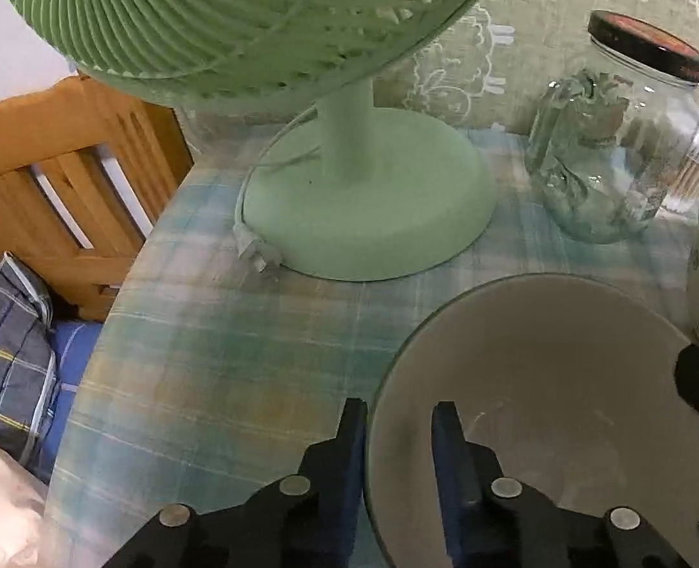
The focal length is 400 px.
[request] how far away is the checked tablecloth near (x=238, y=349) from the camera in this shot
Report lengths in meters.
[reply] The checked tablecloth near (x=238, y=349) lies at roughly 0.204 m from the camera.
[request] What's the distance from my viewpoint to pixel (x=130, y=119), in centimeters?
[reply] The range from the camera to pixel (x=130, y=119) is 31.5 cm.
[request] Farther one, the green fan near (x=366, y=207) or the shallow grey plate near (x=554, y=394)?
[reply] Ranking the green fan near (x=366, y=207) and the shallow grey plate near (x=554, y=394) by depth, the farther comes out as the green fan.
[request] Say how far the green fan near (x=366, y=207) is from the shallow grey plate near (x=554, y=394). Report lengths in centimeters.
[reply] The 3D distance between the green fan near (x=366, y=207) and the shallow grey plate near (x=554, y=394) comes to 14.9 cm.
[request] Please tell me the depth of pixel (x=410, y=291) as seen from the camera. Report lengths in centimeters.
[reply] Seen from the camera, pixel (x=410, y=291) lies at a depth of 21.5 cm.
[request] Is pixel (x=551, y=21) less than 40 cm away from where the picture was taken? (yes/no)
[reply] Yes.
